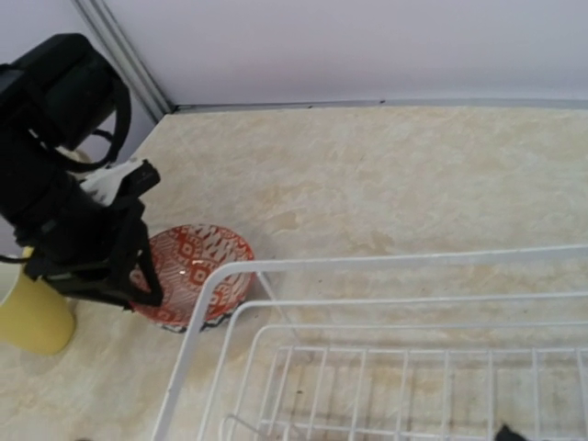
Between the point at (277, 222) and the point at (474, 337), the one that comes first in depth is the point at (474, 337).
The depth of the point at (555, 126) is 0.437 metres.
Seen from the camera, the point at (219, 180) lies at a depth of 0.582 metres.
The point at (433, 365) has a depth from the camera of 0.333 metres.
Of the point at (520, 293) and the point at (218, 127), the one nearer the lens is the point at (520, 293).
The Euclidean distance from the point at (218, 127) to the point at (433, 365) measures 0.466 metres.
